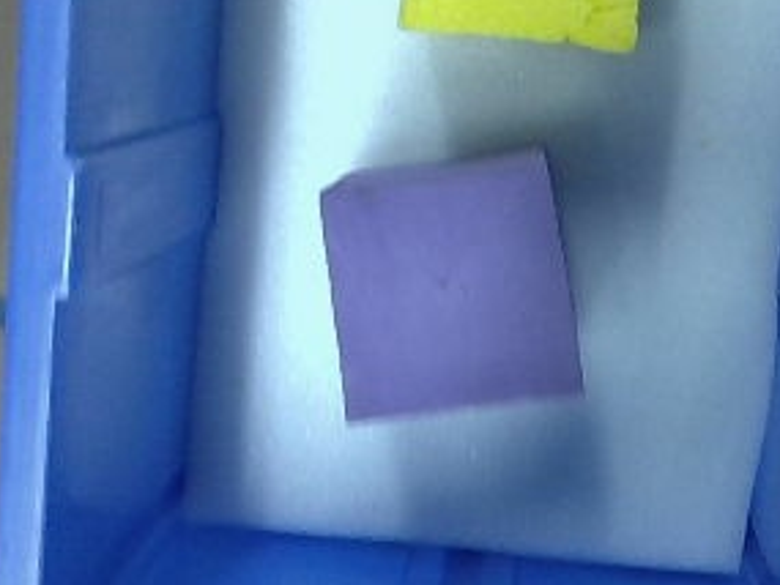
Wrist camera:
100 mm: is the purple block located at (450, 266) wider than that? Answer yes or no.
No
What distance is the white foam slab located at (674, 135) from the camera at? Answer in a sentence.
The white foam slab located at (674, 135) sits 36.7 cm from the camera.
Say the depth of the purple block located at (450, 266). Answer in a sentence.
The distance from the camera to the purple block located at (450, 266) is 31.5 cm.
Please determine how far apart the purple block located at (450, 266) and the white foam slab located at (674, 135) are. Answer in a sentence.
The distance from the purple block located at (450, 266) to the white foam slab located at (674, 135) is 8.9 cm.
